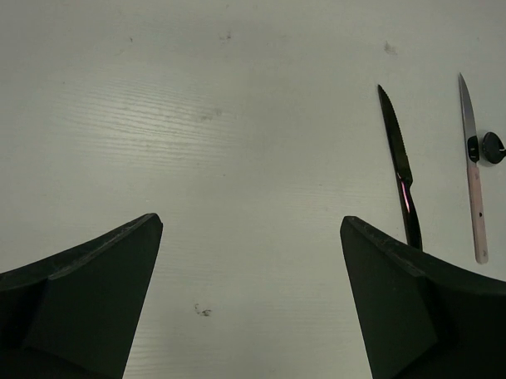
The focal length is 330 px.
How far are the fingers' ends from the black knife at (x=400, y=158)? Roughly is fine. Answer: 27 cm
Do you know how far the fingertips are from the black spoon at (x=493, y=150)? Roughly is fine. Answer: 38 cm
